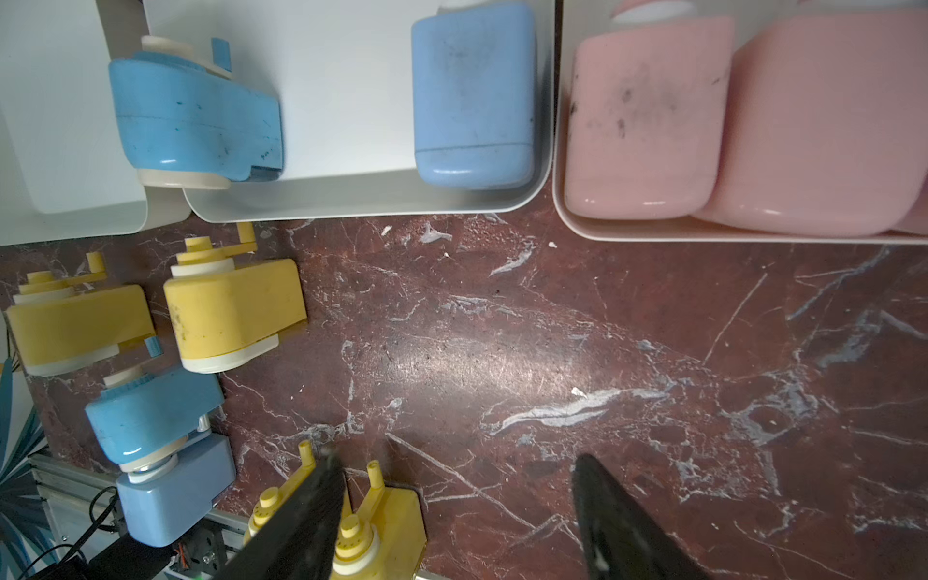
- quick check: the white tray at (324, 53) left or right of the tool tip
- Left.
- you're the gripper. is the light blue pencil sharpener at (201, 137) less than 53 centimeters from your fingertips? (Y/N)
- Y.
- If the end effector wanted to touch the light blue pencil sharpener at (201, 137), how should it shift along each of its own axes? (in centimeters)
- 15.8 centimeters left, 7.4 centimeters up, 15.2 centimeters forward.
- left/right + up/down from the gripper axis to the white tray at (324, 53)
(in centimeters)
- 9.7 centimeters left, 12.2 centimeters up.
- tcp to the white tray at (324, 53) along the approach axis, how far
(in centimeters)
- 21.3 centimeters.
